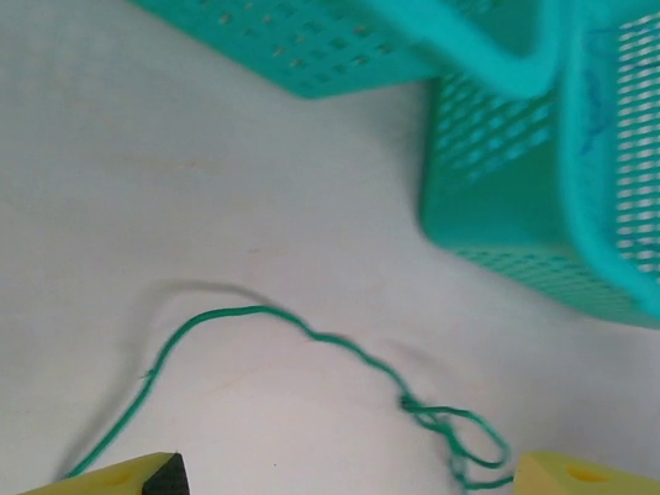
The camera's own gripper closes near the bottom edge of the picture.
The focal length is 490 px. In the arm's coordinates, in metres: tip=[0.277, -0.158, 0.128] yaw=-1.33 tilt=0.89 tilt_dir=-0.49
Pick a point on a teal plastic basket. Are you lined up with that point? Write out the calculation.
Teal plastic basket: at (320, 48)
Spot straight below the gripper: (163, 433)
Error right in the image ≈ 0.030 m
Error up in the image ≈ 0.137 m
Image right, in the arm's axes = (cos(yaw), sin(yaw)) = (cos(-1.33), sin(-1.33)) = (0.238, -0.971)
Image up, in the arm's axes = (-sin(yaw), cos(yaw)) = (0.971, 0.238)
Move = error right * image right + error up * image up = 0.030 * (0.238, -0.971) + 0.137 * (0.971, 0.238) = (0.140, 0.003) m
Target = tip + move = (0.277, -0.158) + (0.140, 0.003) = (0.417, -0.155) m
Length of the move = sqrt(0.140^2 + 0.003^2) = 0.140 m
Lined up (within 0.02 m)? 0.140 >= 0.02, so no
